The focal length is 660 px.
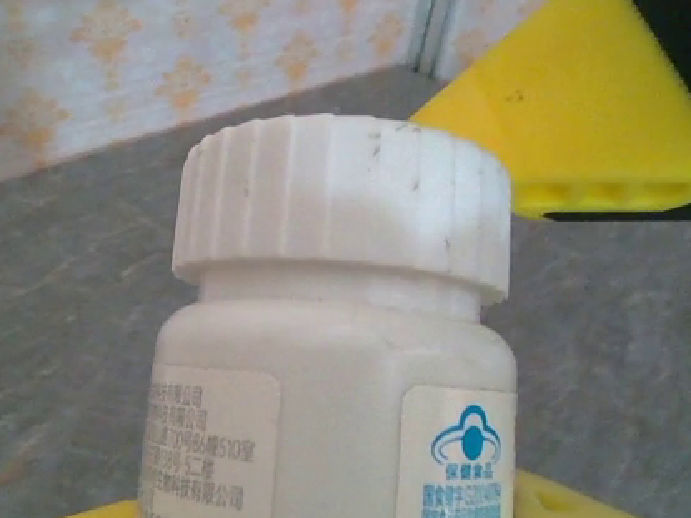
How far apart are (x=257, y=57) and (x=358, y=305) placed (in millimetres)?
624

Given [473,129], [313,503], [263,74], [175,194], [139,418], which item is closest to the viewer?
[313,503]

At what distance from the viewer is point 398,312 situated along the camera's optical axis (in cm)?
6.6

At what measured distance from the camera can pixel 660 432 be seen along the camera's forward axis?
0.407m

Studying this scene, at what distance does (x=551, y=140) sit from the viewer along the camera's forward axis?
137 millimetres

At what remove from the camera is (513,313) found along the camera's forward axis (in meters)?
0.472

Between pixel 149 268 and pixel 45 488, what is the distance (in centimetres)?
17.4

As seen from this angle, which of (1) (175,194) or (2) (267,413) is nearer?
(2) (267,413)

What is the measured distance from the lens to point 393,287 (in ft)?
0.220

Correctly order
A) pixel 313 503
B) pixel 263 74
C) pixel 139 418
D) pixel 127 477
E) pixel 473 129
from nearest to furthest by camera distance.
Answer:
pixel 313 503 → pixel 473 129 → pixel 127 477 → pixel 139 418 → pixel 263 74

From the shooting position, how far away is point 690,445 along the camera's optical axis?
40.2cm

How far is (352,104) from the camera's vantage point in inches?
27.83

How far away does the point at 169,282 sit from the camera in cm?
44.1

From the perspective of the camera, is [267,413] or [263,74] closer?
[267,413]

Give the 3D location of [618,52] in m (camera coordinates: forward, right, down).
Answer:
(0.142, 0.057, -0.043)

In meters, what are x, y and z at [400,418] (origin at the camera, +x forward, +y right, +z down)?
(0.061, 0.005, 0.015)

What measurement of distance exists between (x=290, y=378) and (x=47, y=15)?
504 millimetres

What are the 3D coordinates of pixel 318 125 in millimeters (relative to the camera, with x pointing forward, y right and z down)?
(68, -3, -14)

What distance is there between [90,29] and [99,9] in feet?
0.054

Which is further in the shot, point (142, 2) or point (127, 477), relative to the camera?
point (142, 2)

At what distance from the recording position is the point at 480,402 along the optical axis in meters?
0.067

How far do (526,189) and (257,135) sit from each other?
8.3 centimetres
